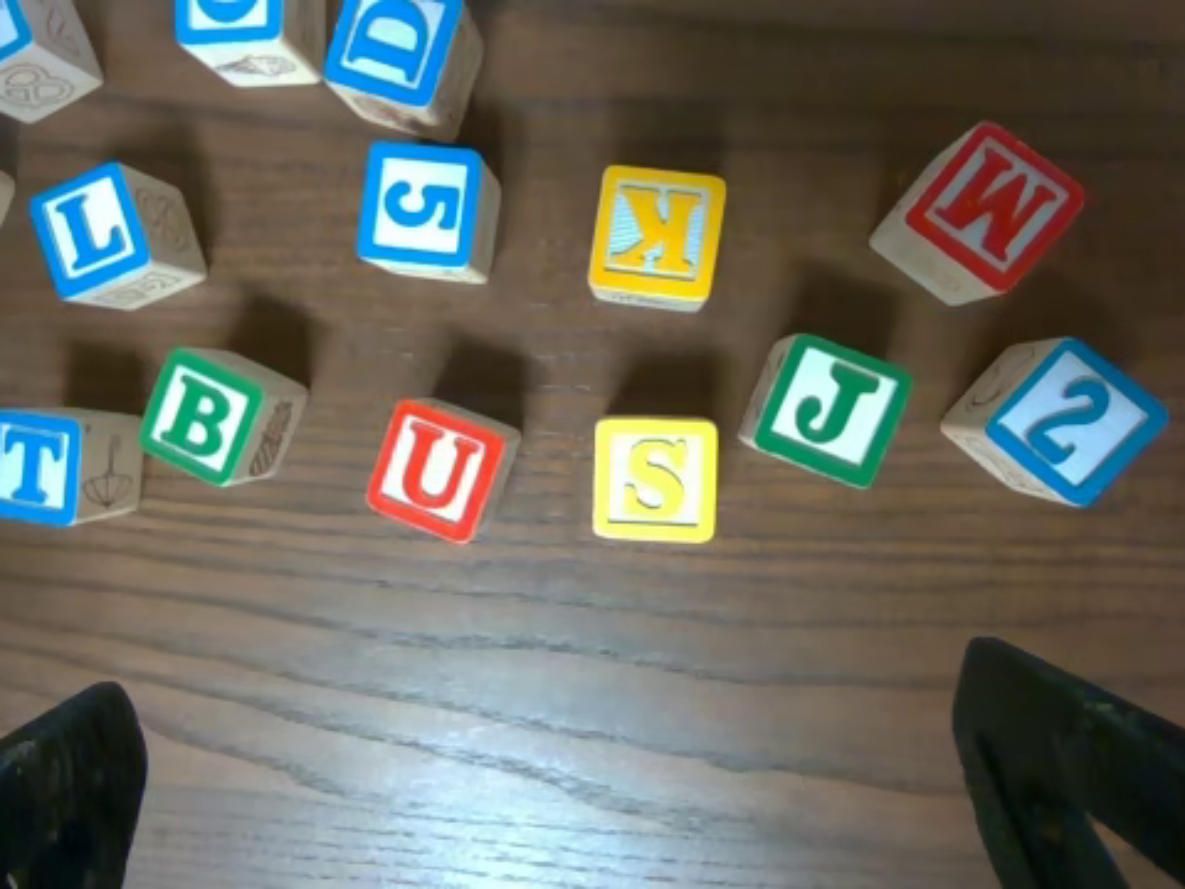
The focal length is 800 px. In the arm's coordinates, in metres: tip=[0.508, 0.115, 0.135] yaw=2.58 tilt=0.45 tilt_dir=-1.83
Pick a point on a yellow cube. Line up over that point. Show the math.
Yellow cube: pixel (655, 492)
Spot straight below the gripper: (594, 562)
Gap right in the image: about 0.017 m
Gap up in the image: about 0.022 m
Image right, in the arm's axes = (cos(yaw), sin(yaw)) = (cos(2.58), sin(2.58)) = (-0.846, 0.533)
Image up, in the arm's axes = (-sin(yaw), cos(yaw)) = (-0.533, -0.846)
Move = gap right * image right + gap up * image up = 0.017 * (-0.846, 0.533) + 0.022 * (-0.533, -0.846) = (-0.026, -0.010) m
New position = tip + move = (0.508, 0.115) + (-0.026, -0.010) = (0.482, 0.105) m
Length of the move = sqrt((-0.026)^2 + (-0.010)^2) = 0.028 m
Lined up already (within 0.02 m)? 0.028 >= 0.02, so no
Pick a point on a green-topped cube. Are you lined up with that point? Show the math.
Green-topped cube: pixel (823, 416)
Spot straight below the gripper: (594, 562)
Gap right in the image: about 0.057 m
Gap up in the image: about 0.042 m
Image right, in the arm's axes = (cos(yaw), sin(yaw)) = (cos(2.58), sin(2.58)) = (-0.846, 0.533)
Image up, in the arm's axes = (-sin(yaw), cos(yaw)) = (-0.533, -0.846)
Move = gap right * image right + gap up * image up = 0.057 * (-0.846, 0.533) + 0.042 * (-0.533, -0.846) = (-0.071, -0.005) m
New position = tip + move = (0.508, 0.115) + (-0.071, -0.005) = (0.437, 0.110) m
Length of the move = sqrt((-0.071)^2 + (-0.005)^2) = 0.071 m
Lined up (within 0.02 m)? 0.071 >= 0.02, so no
